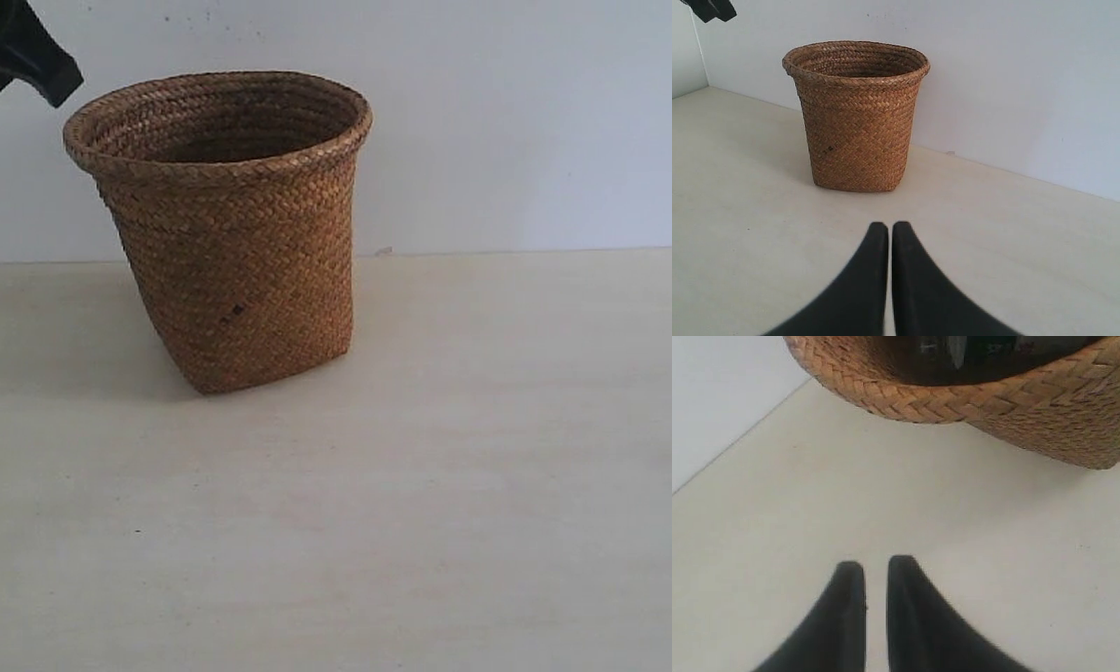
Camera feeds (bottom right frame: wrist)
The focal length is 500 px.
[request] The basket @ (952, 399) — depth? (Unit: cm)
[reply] 17.4 centimetres
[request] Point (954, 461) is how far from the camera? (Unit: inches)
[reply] 18.9 inches
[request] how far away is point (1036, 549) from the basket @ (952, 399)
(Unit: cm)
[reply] 28.5 centimetres
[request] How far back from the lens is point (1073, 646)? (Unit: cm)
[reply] 40.6 centimetres
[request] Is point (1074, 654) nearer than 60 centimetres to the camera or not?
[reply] yes
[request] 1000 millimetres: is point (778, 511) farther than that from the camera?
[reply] no
